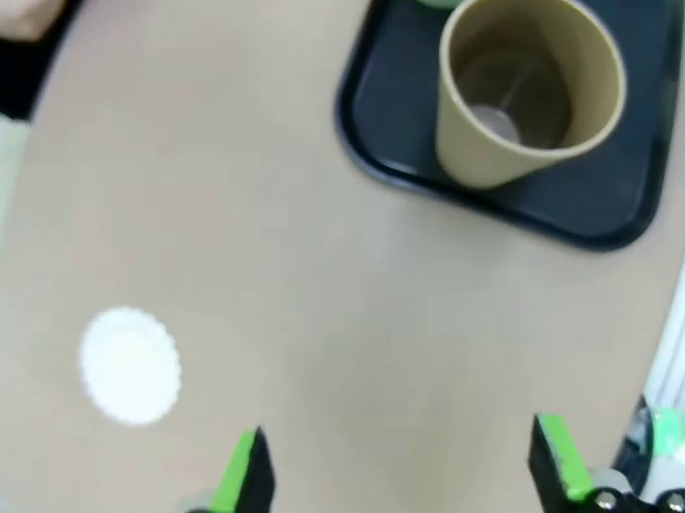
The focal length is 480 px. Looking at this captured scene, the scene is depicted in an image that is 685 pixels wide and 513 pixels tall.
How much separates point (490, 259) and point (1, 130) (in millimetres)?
1716

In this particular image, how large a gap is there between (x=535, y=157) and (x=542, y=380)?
21.5 cm

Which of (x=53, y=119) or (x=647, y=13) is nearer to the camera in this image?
(x=647, y=13)

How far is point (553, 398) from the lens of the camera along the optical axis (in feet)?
1.10

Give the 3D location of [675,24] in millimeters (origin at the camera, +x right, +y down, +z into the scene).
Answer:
(290, -211, 312)

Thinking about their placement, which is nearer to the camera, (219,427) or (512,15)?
(512,15)

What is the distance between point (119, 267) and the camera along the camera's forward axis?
0.37 metres

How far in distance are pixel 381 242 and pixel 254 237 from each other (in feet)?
0.31

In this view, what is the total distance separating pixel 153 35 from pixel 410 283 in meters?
0.31

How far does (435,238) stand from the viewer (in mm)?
344

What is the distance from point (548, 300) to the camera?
0.34 metres

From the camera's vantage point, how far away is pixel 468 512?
340mm

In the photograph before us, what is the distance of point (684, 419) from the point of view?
44.5 cm

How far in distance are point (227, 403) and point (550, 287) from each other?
267mm

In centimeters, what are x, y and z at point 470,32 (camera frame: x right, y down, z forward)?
(6.6, -11.9, 22.7)

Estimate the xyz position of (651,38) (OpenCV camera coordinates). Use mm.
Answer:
(265, -194, 322)

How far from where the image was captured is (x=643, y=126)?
325mm

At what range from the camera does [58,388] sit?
1.236 feet

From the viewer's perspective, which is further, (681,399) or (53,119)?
(681,399)

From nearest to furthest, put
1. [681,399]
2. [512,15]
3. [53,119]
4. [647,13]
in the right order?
[512,15] → [647,13] → [53,119] → [681,399]

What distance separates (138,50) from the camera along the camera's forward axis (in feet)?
1.21

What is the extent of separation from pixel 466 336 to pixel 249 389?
172 mm

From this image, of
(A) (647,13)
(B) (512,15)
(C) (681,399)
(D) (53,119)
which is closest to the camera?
(B) (512,15)
